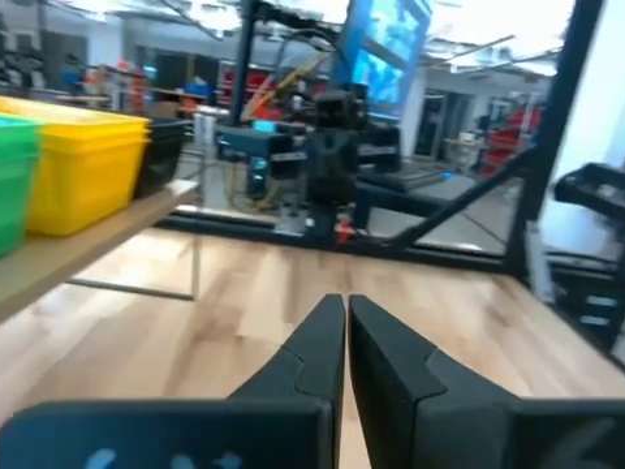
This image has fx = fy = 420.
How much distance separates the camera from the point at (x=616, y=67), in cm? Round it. 290 centimeters.
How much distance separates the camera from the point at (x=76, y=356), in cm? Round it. 33 centimeters.
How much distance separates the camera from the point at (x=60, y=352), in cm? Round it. 33 centimeters.
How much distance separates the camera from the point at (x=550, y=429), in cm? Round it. 4 centimeters.
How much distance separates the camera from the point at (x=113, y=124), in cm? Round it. 30 centimeters.
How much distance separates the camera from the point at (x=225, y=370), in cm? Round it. 34 centimeters.
